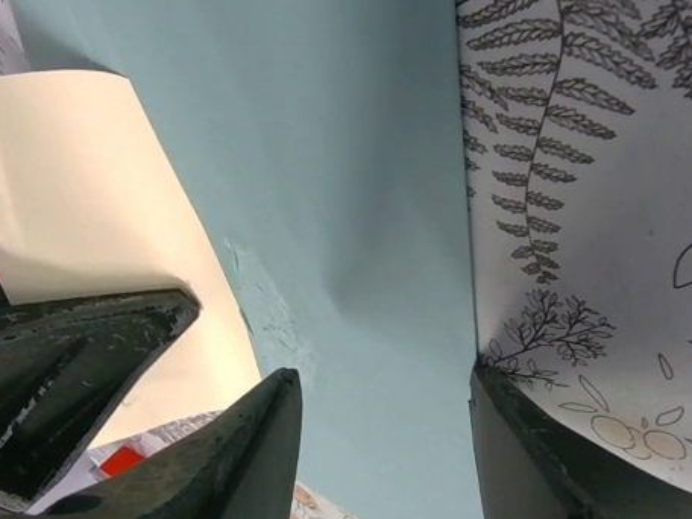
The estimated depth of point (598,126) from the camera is 9 cm.
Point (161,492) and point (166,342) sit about 15 cm from each other.
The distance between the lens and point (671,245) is 9 cm.
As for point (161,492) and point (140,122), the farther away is point (140,122).
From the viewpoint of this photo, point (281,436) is 12 cm away.
